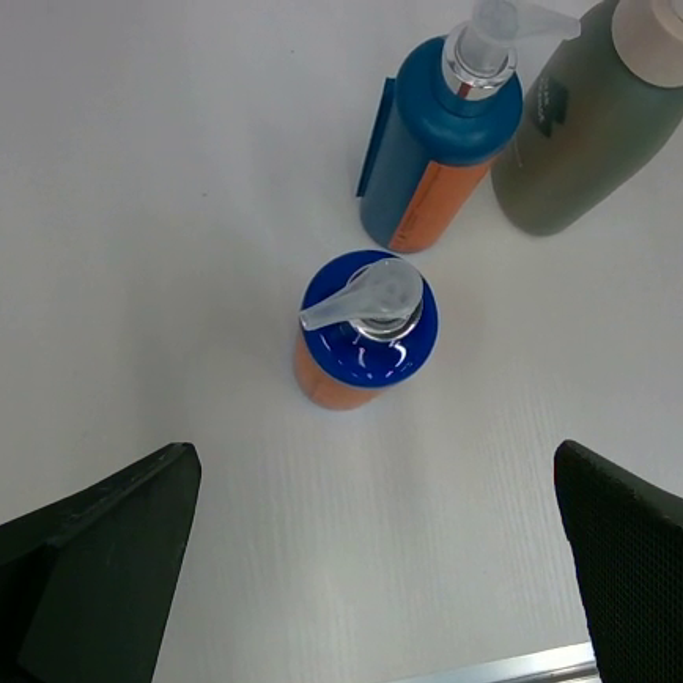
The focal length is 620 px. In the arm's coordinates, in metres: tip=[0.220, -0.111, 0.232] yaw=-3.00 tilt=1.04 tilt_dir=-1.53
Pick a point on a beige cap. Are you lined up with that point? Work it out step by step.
Beige cap: pixel (668, 51)
Spot straight below the gripper: (319, 471)
Gap right in the picture ≈ 0.132 m
Gap up in the picture ≈ 0.165 m
Picture right, in the arm's axes = (cos(yaw), sin(yaw)) = (cos(-3.00), sin(-3.00)) = (-0.990, -0.141)
Picture up, in the arm's axes = (-sin(yaw), cos(yaw)) = (0.141, -0.990)
Move = gap right · picture right + gap up · picture up = 0.132 · (-0.990, -0.141) + 0.165 · (0.141, -0.990) = (-0.107, -0.182) m
Target = tip + move = (0.220, -0.111) + (-0.107, -0.182) = (0.113, -0.293) m
Length of the move = √((-0.107)² + (-0.182)²) = 0.211 m
Lined up (within 0.02 m)? 0.211 ≥ 0.02, so no
